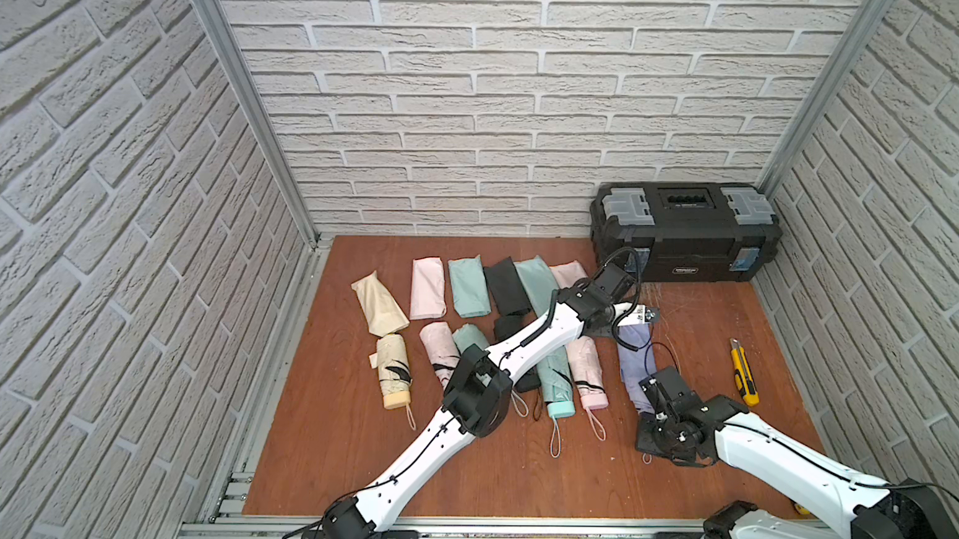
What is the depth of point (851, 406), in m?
0.871
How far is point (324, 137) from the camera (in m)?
1.041
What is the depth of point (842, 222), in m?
0.889
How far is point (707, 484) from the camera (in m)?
0.835
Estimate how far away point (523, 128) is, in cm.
102.9
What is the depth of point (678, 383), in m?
0.698
